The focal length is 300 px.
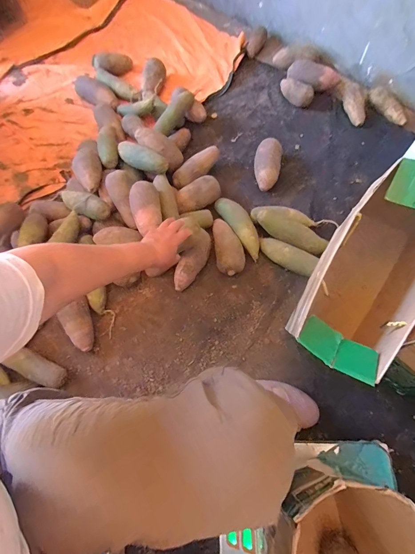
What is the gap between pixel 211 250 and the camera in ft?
2.68

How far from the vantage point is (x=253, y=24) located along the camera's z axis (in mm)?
1104

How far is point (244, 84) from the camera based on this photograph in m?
1.03

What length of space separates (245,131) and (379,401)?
2.805 feet

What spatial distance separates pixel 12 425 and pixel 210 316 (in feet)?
1.59

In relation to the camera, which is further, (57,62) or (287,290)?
(57,62)

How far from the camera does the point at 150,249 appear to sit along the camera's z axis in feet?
1.66

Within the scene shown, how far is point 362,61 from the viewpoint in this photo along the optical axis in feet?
3.06

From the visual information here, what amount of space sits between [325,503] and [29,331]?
53.9 centimetres

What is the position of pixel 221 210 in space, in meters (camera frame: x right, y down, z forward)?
(0.038, -0.184, 0.831)

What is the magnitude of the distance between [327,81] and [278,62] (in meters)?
0.20

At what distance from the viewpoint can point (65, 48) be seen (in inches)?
44.00

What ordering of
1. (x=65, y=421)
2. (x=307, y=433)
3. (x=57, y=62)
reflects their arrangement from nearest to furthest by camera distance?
(x=65, y=421) → (x=307, y=433) → (x=57, y=62)

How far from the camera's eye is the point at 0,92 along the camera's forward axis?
40.21 inches

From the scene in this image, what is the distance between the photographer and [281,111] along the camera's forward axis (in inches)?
39.17

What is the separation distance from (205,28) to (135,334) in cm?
123.3

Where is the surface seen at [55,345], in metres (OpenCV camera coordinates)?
(-0.378, 0.171, 0.741)

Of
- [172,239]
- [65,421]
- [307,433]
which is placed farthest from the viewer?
[307,433]

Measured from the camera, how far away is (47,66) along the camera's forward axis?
3.593ft

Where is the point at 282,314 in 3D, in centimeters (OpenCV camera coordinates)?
(19.0, 9.5, 75.5)

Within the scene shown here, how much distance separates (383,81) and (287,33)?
1.301 feet

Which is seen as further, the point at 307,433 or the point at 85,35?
the point at 85,35

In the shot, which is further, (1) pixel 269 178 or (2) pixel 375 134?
(2) pixel 375 134
